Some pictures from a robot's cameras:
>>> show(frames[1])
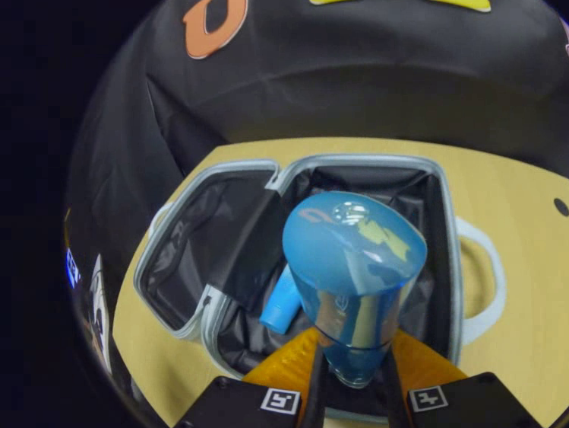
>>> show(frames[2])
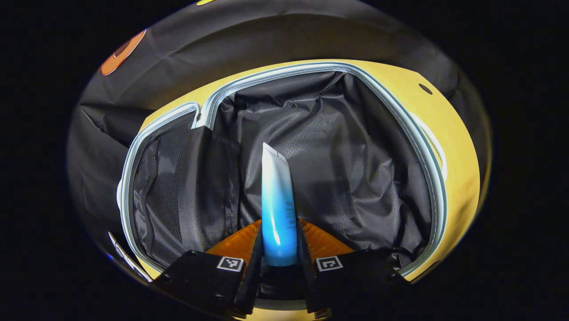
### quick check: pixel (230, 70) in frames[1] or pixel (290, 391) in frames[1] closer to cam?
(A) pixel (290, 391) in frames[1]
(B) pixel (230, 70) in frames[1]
(A) pixel (290, 391) in frames[1]

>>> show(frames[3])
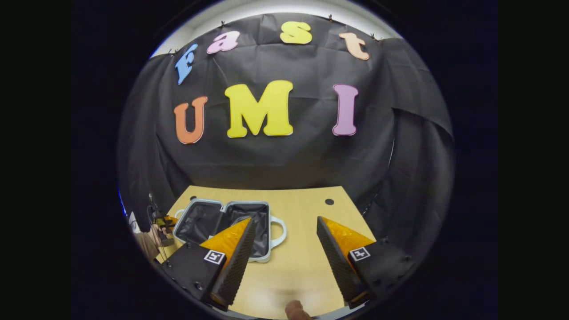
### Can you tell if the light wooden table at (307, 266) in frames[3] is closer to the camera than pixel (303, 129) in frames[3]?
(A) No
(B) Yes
(B) Yes

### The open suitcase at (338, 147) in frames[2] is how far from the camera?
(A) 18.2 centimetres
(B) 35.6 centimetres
(A) 18.2 centimetres

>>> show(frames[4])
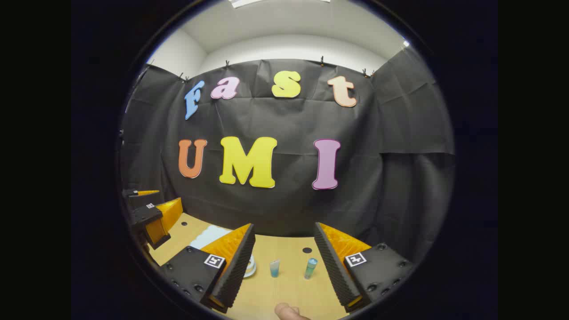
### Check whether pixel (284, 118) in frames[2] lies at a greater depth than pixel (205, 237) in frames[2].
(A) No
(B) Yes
(B) Yes

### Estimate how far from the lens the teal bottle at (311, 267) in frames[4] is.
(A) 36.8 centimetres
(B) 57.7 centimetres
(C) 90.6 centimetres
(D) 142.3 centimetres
(A) 36.8 centimetres

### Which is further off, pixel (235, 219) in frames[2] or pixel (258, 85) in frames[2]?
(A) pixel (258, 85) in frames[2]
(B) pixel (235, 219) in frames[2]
(A) pixel (258, 85) in frames[2]

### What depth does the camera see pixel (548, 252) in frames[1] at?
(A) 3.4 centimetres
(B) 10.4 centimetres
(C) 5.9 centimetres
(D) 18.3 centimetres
(D) 18.3 centimetres

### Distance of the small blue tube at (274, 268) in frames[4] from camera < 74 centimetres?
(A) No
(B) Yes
(B) Yes

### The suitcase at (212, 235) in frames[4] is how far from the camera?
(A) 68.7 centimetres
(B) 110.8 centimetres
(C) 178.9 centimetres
(A) 68.7 centimetres

